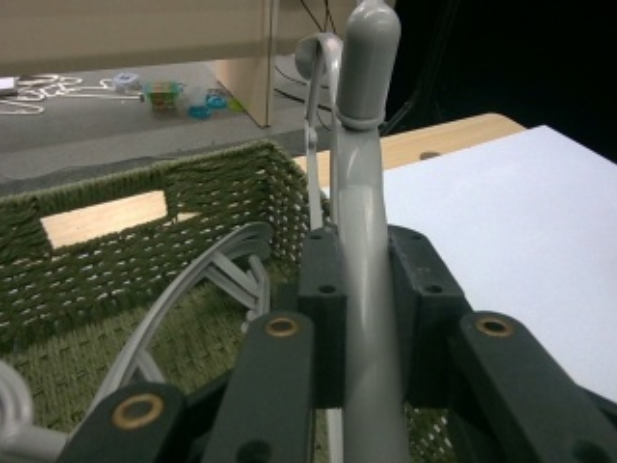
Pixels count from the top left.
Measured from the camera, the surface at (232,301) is 14 in away.
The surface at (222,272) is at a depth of 13 in.
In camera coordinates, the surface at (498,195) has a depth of 20 in.
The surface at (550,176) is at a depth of 22 in.
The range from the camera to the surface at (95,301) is 13 in.
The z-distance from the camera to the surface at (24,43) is 47 in.
